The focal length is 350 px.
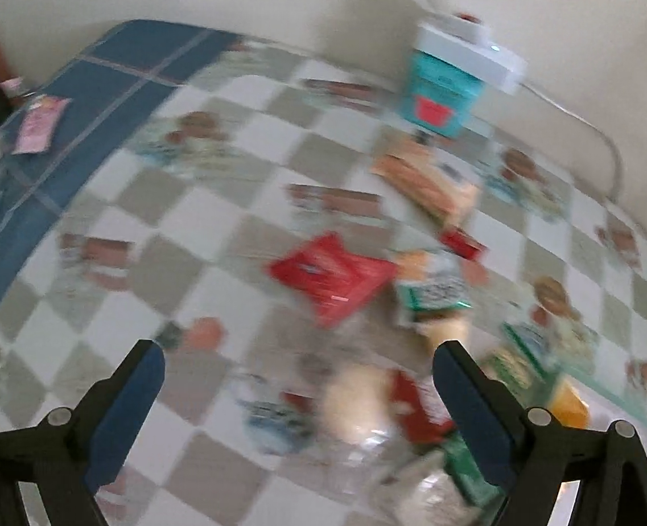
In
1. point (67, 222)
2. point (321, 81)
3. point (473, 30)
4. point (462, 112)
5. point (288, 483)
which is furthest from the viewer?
point (321, 81)

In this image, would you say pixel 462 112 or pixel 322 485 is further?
pixel 462 112

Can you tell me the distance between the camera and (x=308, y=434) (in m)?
0.243

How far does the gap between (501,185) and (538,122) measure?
0.117 meters

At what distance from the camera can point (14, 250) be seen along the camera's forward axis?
10.58 inches

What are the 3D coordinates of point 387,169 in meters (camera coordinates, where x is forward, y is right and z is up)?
(0.330, 0.063, 0.090)

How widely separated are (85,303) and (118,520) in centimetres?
19.6

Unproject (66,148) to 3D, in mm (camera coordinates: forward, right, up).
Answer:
(330, -315, 140)

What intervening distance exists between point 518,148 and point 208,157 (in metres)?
0.383

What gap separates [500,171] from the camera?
373mm

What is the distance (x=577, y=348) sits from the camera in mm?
287

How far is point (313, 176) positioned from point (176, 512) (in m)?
0.328

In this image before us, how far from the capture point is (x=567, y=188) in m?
0.373

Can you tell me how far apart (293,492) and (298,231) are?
220 millimetres

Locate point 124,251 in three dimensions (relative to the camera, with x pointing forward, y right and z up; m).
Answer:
(0.286, -0.183, 0.009)

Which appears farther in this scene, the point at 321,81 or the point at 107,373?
the point at 321,81

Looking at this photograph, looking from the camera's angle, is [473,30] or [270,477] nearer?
[270,477]

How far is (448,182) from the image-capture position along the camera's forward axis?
0.307 metres

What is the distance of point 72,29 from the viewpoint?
0.537 metres

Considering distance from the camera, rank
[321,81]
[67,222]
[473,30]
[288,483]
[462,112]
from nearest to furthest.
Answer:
[288,483] → [473,30] → [67,222] → [462,112] → [321,81]

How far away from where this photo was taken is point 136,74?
15.49 inches

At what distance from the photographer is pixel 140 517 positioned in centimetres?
19.3

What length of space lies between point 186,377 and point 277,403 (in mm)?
74
